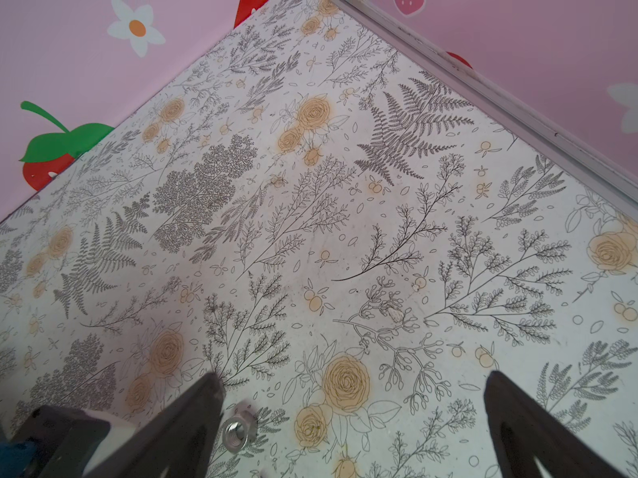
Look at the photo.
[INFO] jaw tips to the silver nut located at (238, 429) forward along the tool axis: 2.8 inches
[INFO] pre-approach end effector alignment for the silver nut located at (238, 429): Left 3.8 inches and down 5.8 inches
